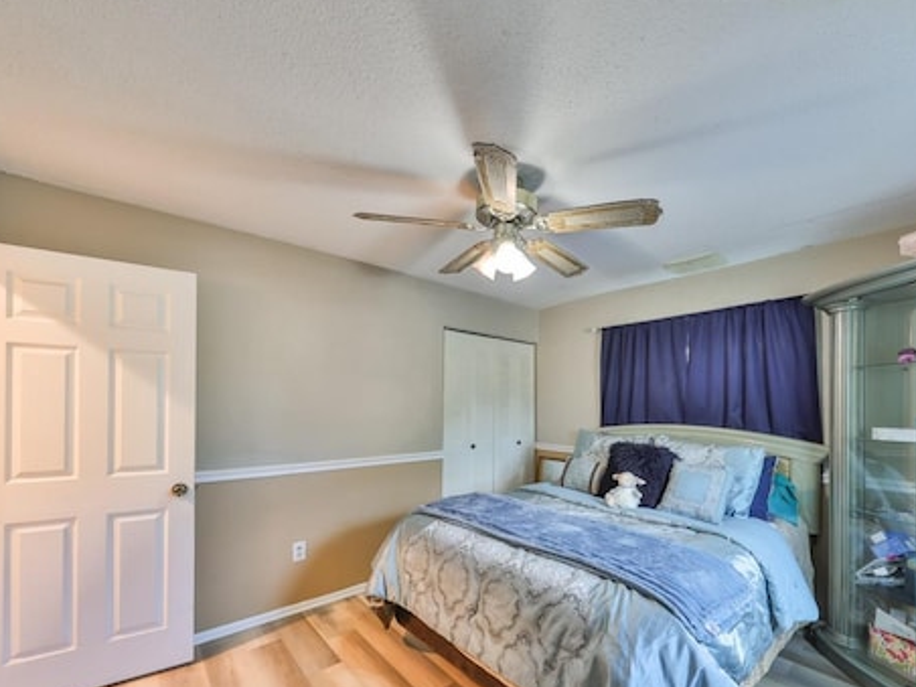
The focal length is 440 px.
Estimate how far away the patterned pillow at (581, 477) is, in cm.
314.0
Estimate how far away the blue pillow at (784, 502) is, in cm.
264.6
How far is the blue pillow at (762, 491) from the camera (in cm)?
254.2
